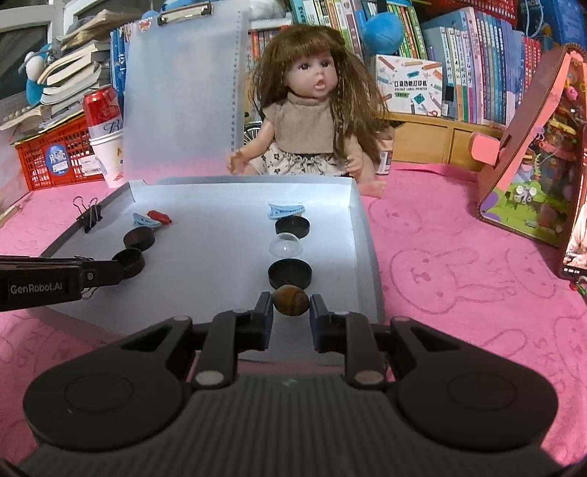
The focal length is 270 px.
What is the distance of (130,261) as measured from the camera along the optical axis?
0.227 m

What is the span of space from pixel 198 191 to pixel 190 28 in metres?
0.288

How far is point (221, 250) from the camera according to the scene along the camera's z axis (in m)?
0.244

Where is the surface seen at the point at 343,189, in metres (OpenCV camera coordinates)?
(0.059, -0.050, 0.300)

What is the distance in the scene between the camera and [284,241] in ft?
0.830

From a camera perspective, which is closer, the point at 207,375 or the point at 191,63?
the point at 207,375

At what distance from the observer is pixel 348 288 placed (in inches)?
7.89

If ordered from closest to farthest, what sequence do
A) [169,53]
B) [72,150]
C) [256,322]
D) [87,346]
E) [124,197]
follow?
[256,322] < [87,346] < [124,197] < [169,53] < [72,150]

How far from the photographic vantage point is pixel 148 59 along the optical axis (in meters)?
0.351

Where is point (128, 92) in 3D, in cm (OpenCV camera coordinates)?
(-28.3, -24.8, 36.9)

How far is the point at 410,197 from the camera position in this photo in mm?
331

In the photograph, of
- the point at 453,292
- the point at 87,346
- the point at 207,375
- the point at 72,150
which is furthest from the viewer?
the point at 72,150

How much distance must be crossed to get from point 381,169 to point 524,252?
237 millimetres

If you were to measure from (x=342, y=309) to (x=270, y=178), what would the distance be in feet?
0.591

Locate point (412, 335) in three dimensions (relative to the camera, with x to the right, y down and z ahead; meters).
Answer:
(0.038, 0.031, 0.074)

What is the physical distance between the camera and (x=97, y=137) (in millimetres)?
354

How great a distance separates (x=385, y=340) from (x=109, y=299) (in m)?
0.214

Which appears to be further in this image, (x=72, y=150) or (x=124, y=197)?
(x=72, y=150)

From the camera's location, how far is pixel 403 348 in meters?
0.071

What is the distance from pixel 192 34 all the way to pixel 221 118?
168mm

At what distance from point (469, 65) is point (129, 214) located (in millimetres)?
578

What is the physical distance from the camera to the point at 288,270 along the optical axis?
0.696 ft

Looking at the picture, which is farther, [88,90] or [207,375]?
[88,90]
